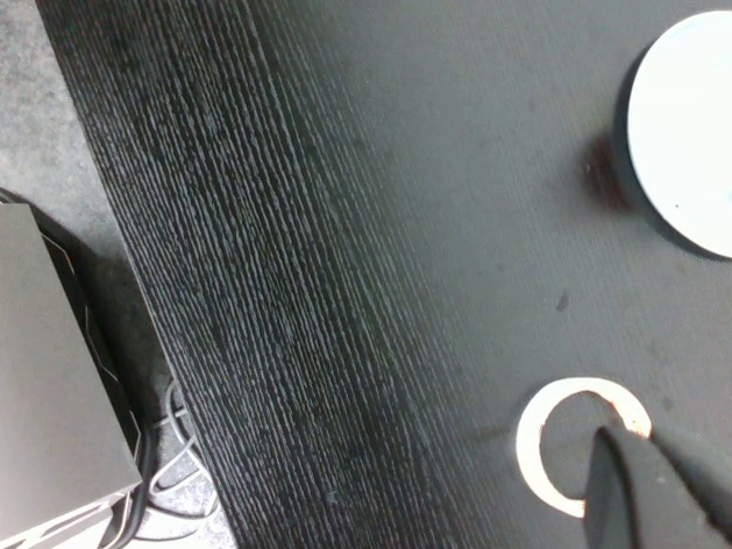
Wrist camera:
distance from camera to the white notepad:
not in this picture
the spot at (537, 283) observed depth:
491 mm
